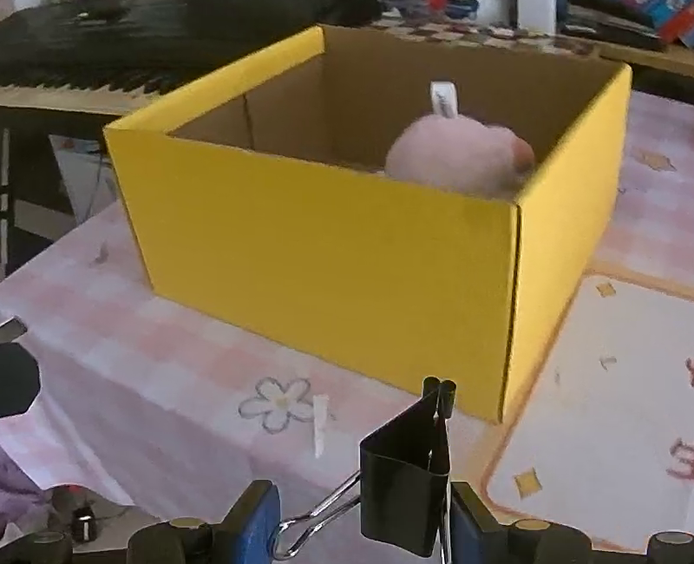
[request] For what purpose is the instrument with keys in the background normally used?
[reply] Playing music
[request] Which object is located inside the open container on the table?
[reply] A pink plush toy
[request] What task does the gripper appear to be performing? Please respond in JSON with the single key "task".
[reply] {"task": "holding a binder clip near an open box on a table"}
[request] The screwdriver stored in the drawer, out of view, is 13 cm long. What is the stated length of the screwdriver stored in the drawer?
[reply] 13 cm
[request] The single yellow cardboard box at pixel (346, 252) closer than 52 centimeters to the lens? Return a boolean.
[reply] true
